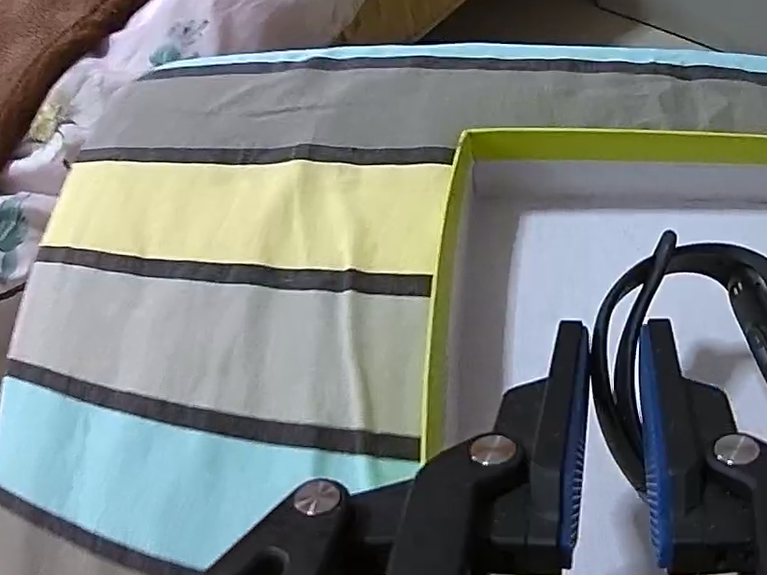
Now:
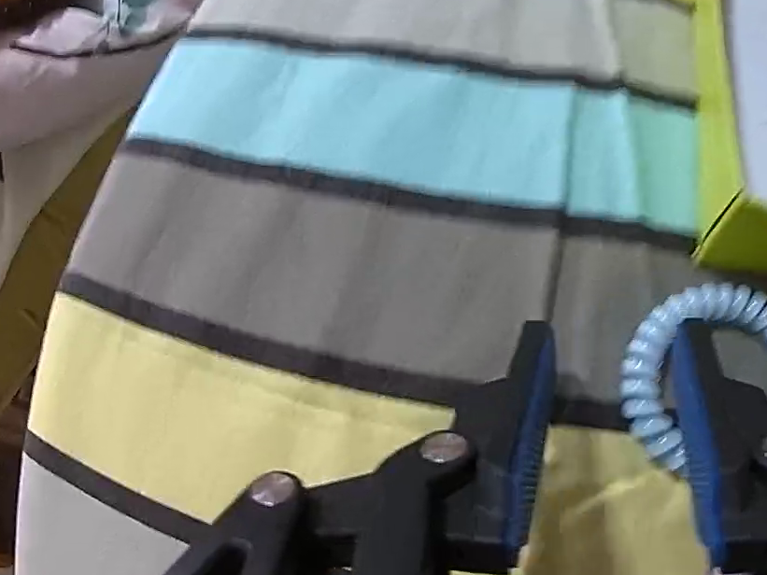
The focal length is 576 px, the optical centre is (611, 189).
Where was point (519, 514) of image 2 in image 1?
on the gripper
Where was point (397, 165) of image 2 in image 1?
[176, 545]
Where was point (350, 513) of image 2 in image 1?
on the gripper
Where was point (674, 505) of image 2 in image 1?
out of view
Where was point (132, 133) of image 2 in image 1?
out of view
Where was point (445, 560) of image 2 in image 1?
on the gripper
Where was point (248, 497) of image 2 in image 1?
on the gripper
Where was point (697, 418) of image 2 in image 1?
on the gripper
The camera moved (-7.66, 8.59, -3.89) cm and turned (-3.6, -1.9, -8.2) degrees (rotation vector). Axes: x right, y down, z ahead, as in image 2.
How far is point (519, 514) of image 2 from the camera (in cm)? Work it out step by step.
In image 1: it moves with the camera, so can't triangulate
Estimated depth ≈ 7.4 cm
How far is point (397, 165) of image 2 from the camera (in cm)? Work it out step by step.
In image 1: (176, 545)
Lens distortion: too large to triangulate
Estimated depth ≈ 15.7 cm
